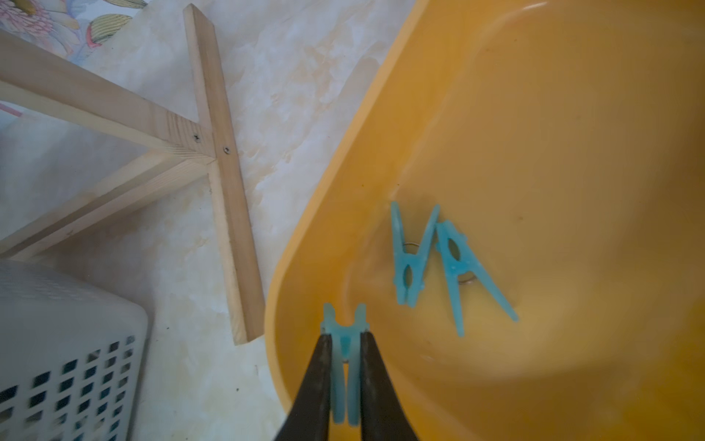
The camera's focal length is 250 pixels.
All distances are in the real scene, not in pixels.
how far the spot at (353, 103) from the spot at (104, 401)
27.4cm.

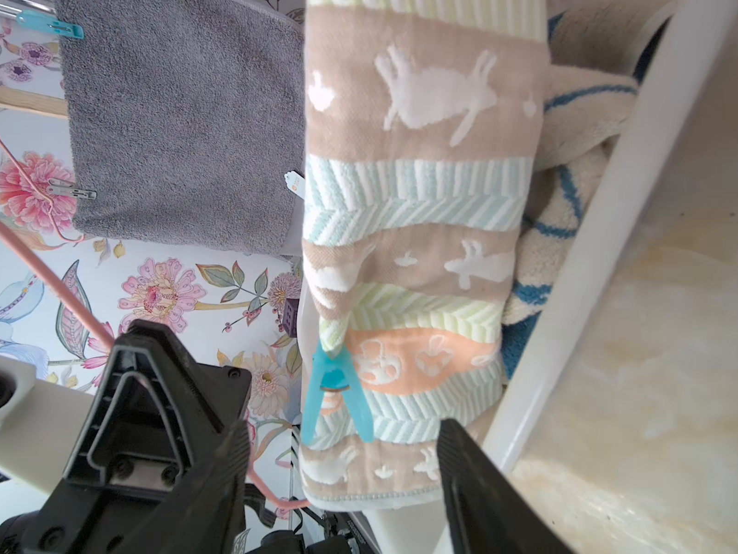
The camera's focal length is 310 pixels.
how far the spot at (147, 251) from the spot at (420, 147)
65.9cm.

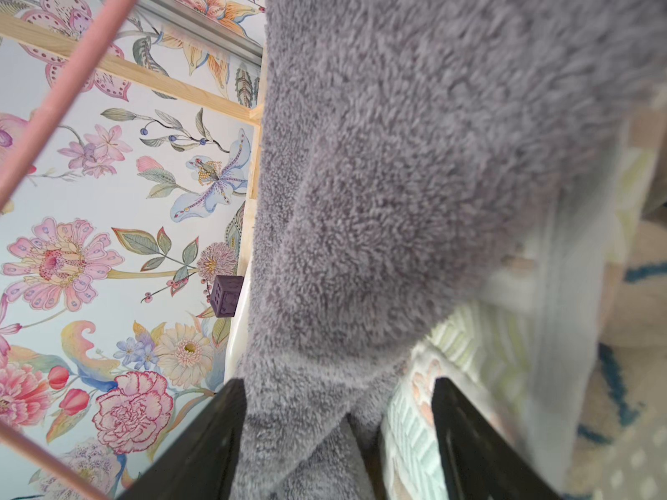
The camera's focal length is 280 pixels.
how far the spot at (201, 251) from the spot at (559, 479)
65.9cm.

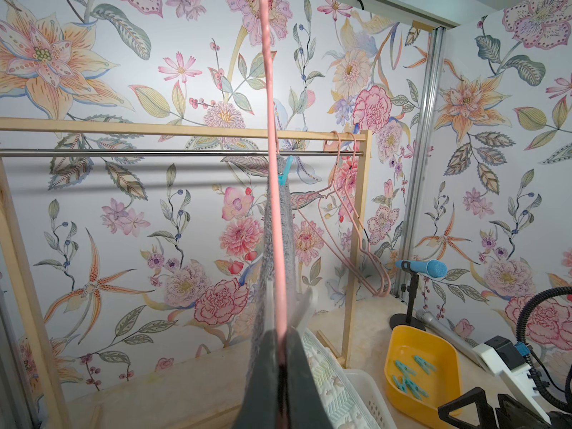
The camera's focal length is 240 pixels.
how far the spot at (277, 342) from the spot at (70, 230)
61.1cm.

